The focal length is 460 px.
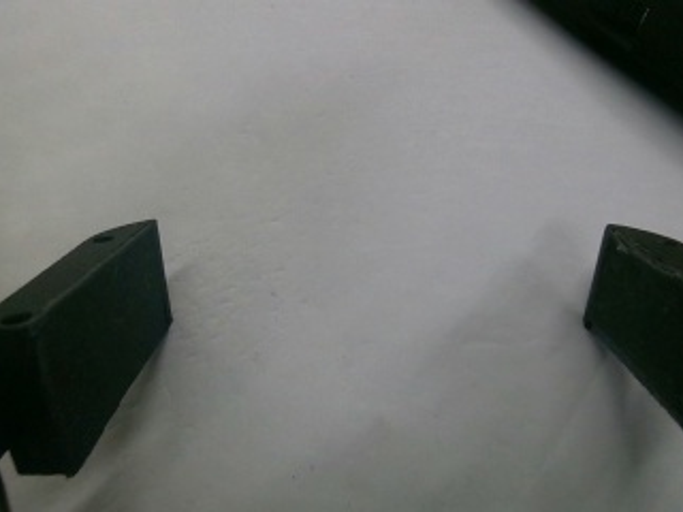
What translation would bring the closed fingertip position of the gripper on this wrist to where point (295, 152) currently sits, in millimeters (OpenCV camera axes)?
(-18, -21, 9)

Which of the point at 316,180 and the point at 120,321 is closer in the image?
the point at 120,321

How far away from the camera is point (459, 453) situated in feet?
0.29

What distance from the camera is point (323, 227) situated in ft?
0.35

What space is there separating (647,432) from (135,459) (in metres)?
0.10

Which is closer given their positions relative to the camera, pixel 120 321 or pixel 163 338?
pixel 120 321

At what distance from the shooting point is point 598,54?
0.441 ft

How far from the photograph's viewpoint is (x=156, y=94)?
123 mm

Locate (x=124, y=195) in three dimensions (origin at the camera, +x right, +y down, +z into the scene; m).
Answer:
(-0.051, -0.014, 0.110)

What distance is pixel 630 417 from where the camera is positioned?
9.2 cm

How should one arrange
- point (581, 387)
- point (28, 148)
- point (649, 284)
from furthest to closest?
point (28, 148)
point (581, 387)
point (649, 284)

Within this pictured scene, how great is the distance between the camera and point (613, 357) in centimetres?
9.7

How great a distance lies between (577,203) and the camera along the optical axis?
0.369ft

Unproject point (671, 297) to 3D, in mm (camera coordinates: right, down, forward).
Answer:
(50, 6, 69)

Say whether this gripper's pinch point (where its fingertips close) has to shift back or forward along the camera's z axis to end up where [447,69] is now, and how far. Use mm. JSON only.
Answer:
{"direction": "forward", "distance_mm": 22}

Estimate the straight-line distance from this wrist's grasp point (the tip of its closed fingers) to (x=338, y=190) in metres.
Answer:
0.01

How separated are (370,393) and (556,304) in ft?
0.15

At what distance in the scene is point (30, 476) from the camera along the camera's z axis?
81 millimetres

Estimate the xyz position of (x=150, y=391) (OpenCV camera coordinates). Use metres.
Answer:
(-0.038, 0.027, 0.092)

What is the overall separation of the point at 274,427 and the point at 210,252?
0.04 metres

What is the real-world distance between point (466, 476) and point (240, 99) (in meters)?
0.10

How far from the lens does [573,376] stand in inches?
3.73

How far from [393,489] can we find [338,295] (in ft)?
0.13

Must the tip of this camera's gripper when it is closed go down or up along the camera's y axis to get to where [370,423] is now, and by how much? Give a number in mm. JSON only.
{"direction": "down", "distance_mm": 37}

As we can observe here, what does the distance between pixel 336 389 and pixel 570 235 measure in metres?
0.07

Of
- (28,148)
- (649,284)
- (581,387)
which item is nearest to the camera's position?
(649,284)
